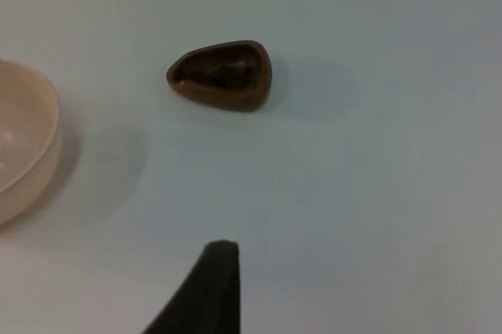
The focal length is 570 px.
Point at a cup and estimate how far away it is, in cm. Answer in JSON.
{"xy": [222, 75], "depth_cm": 52.4}
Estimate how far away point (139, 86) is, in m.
0.53
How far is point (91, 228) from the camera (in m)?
0.44
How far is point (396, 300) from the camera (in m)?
0.40
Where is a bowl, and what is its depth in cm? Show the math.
Location: (0, 141)
Edges: (11, 62), (11, 219)
Span in pixels = 219 - 62 = 157 px
Real span ≈ 12.3 cm
Distance from the camera = focal length × real span / span in pixels = 570 × 12.3 / 157 = 44.7 cm
